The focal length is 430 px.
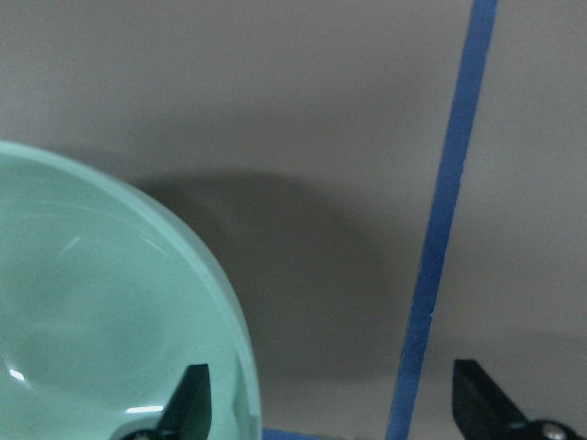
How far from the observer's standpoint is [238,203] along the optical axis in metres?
0.182

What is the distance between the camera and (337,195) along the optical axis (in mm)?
179

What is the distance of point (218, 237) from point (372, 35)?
0.105 meters

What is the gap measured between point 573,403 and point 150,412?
0.189m

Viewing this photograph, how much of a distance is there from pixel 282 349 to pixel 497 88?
5.61 inches

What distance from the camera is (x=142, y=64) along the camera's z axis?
17.6 cm

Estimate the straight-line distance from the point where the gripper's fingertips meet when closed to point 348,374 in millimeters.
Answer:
34

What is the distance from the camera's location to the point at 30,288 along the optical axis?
185 millimetres

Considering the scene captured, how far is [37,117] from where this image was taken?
0.180 metres

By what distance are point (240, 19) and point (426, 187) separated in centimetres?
10.2

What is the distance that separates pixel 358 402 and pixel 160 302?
9.9 centimetres

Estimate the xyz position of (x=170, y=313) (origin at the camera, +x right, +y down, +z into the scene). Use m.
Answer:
(-0.055, 0.040, 0.185)

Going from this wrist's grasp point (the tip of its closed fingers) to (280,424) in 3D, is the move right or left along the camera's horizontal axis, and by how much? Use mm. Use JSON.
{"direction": "left", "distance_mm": 20}

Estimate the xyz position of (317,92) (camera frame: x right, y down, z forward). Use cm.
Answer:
(0.9, -5.3, 17.4)

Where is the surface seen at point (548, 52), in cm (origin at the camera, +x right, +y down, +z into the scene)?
(10.1, -6.8, 16.9)

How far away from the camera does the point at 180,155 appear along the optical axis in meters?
0.180

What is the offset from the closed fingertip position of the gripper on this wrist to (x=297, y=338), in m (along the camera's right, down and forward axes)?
(-0.012, -0.005, 0.029)

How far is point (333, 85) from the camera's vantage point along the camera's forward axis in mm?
173

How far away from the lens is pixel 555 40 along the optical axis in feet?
0.552

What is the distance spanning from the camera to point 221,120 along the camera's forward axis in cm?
17.7

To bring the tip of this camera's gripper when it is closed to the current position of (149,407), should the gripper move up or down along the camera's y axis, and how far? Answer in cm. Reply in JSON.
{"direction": "down", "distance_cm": 2.6}

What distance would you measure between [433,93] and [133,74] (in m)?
0.123
